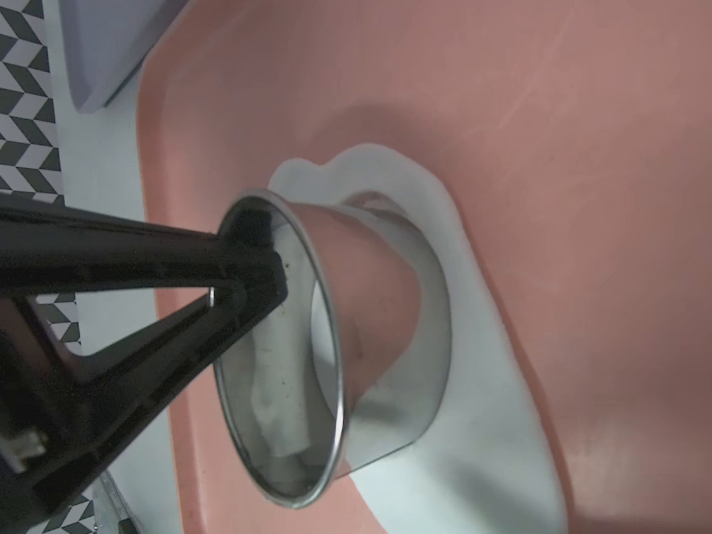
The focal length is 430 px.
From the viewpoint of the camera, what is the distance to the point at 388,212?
113 mm

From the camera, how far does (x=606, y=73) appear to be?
7.5 cm

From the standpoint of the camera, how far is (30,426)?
0.327 ft

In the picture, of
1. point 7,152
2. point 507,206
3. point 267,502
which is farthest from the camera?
point 7,152

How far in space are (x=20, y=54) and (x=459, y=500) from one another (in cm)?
63.5

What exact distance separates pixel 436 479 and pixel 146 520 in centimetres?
35.9

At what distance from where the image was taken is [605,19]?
75 millimetres

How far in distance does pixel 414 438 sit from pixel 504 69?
83mm

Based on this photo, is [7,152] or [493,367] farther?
[7,152]

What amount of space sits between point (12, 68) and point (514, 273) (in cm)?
62.5

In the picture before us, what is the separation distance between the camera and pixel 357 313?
0.275 feet

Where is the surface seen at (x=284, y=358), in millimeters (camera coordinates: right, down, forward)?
(-22, 28, 134)

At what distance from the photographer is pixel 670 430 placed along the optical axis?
68mm

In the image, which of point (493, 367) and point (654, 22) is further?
point (493, 367)

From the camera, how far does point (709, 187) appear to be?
0.063 metres

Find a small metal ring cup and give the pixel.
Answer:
[355,336]

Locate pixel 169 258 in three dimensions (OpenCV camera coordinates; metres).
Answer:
(-0.045, -0.001, 0.110)

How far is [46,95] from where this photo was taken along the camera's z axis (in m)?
0.543
